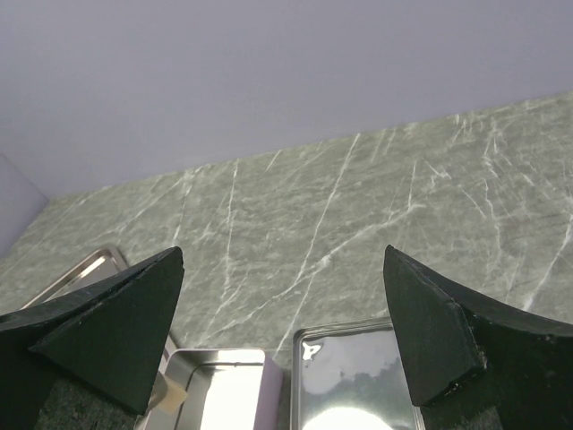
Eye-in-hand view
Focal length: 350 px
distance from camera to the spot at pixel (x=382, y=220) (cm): 47.1
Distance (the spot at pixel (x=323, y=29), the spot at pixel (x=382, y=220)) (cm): 29.6
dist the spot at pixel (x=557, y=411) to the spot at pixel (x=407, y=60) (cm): 55.9
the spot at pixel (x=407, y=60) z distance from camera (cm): 53.0
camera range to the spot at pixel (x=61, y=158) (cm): 79.2
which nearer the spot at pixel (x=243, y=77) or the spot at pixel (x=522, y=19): spot at pixel (x=522, y=19)
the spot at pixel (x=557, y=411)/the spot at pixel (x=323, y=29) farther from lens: spot at pixel (x=323, y=29)
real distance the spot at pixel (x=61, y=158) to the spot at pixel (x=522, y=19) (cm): 90.8
